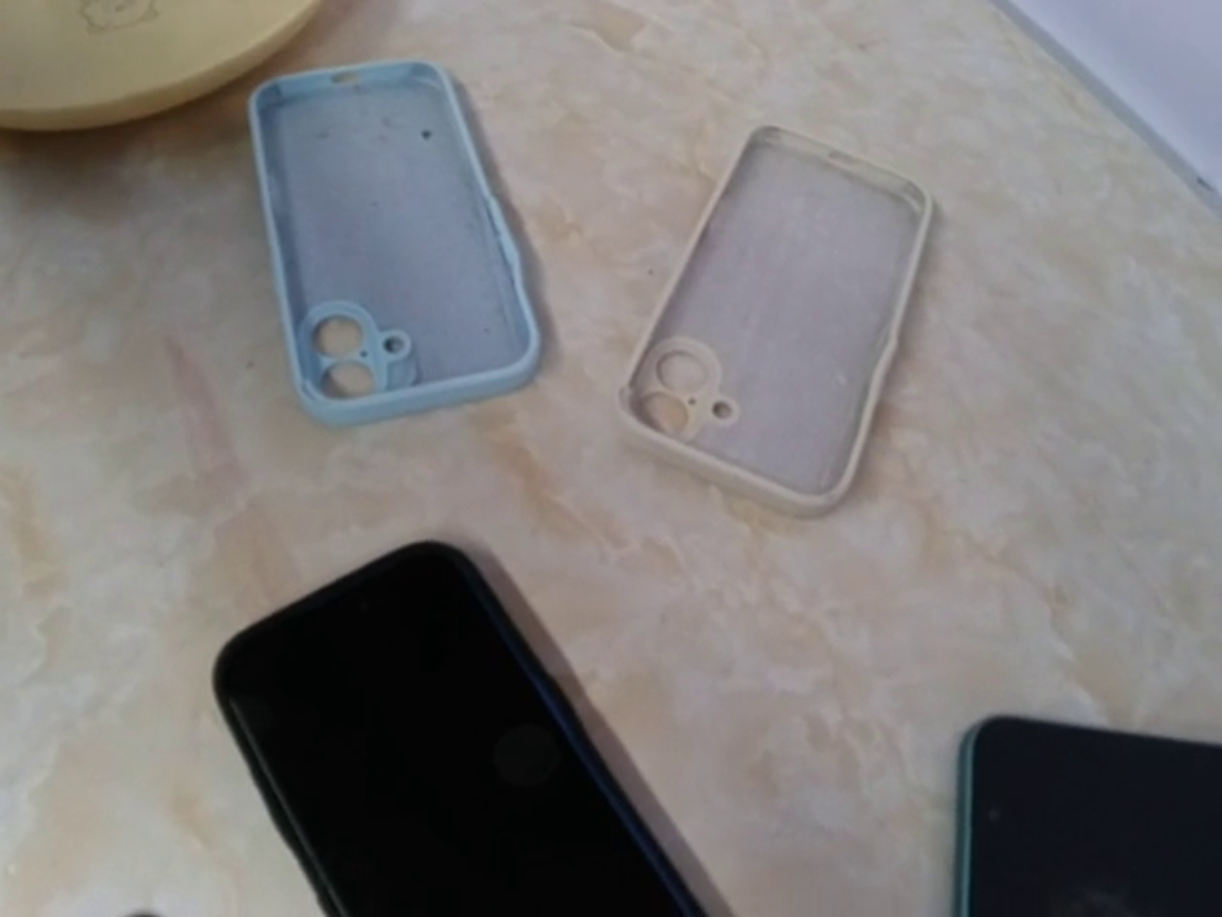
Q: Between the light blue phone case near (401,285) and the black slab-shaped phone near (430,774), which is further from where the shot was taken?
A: light blue phone case
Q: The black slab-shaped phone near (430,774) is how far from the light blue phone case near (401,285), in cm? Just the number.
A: 15.6
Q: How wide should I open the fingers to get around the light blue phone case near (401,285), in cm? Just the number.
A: 7.8
